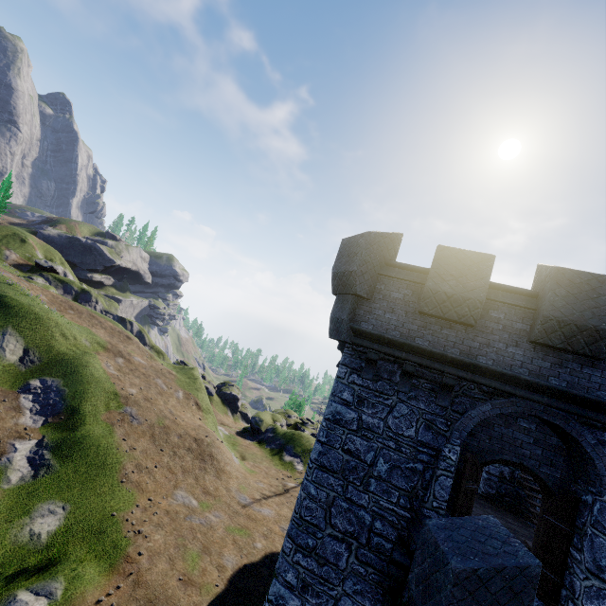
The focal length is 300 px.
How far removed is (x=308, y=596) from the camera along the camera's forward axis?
7863 millimetres

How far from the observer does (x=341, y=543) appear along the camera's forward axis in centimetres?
790

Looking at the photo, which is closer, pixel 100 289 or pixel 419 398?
pixel 419 398

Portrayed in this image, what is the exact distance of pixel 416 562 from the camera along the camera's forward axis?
18.7 feet

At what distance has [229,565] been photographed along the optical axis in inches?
693

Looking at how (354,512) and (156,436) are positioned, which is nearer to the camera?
(354,512)

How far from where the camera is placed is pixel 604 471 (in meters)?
6.65

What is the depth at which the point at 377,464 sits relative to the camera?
317 inches

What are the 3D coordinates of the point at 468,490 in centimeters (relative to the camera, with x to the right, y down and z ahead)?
(439, 497, 805)

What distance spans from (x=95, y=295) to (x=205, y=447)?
39.2 metres

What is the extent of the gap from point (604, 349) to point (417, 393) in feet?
13.3

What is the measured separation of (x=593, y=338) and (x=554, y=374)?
3.57 feet

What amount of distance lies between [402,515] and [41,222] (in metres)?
92.4

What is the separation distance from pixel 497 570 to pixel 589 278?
6114 millimetres

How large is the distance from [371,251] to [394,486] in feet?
20.5

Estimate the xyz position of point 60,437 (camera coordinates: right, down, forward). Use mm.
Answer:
(-18098, 10054, 22578)

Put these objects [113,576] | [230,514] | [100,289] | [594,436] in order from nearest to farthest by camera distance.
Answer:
[594,436], [113,576], [230,514], [100,289]

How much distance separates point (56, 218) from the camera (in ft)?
239

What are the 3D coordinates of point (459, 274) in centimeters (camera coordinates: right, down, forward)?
(391, -72, 756)

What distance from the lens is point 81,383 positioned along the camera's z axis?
92.0 feet

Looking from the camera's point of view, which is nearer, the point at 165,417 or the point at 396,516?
the point at 396,516

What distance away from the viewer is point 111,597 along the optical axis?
45.7ft

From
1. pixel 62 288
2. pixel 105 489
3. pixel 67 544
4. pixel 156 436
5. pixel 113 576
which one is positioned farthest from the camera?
pixel 62 288
